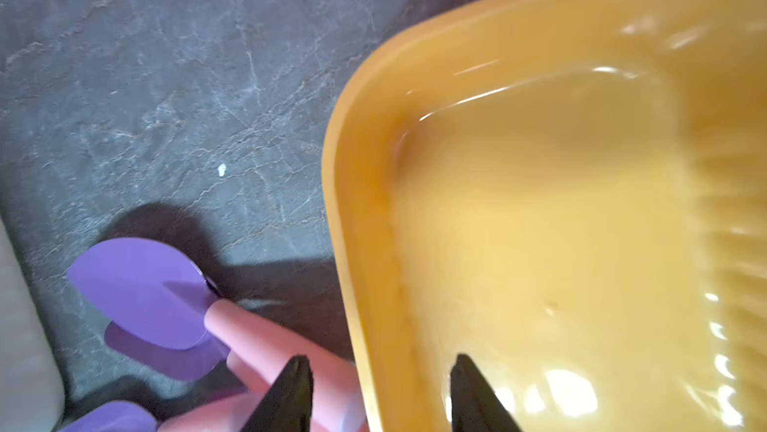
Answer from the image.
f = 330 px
- Do we move right or left to line up with the orange storage box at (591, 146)?
- Right
- Estimate depth: the orange storage box. Measure in inches.
- 6.3 in
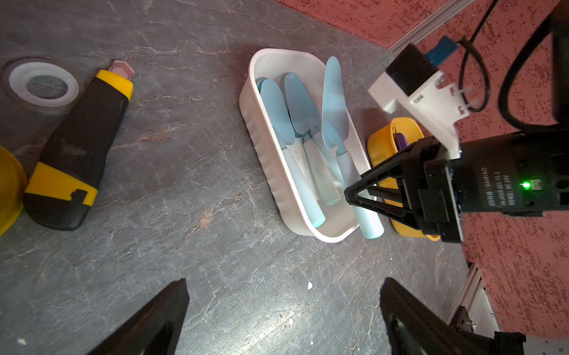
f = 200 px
- Do we move right or left to line up with the yellow bucket at (382, 148)?
- Right
- Estimate depth: the yellow bucket at (382, 148). Measure in inches.
- 16.2 in
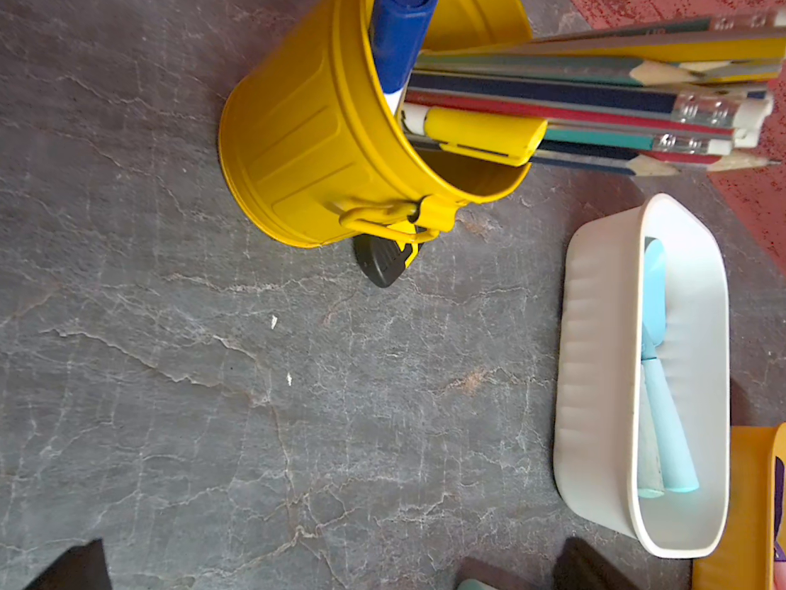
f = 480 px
- Do we move right or left to line up with the white storage box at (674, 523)?
- Right
- Estimate depth: the yellow bucket at (324, 171). Measure in inches.
- 7.1 in
